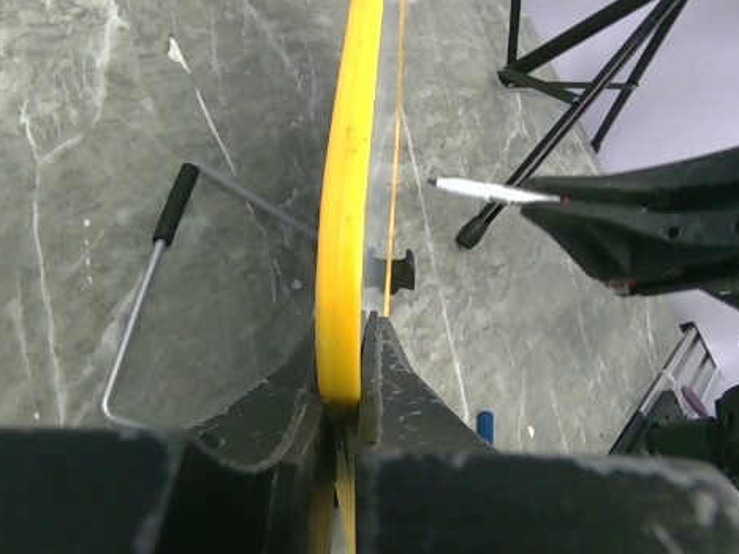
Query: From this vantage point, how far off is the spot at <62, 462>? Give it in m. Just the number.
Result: 0.034
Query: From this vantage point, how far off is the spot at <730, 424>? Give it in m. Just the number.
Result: 0.559
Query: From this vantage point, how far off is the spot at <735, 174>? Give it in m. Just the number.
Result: 0.321
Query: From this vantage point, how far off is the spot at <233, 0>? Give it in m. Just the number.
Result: 0.433
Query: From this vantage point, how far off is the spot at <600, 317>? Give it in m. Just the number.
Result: 0.665
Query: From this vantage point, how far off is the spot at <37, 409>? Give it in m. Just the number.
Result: 0.265
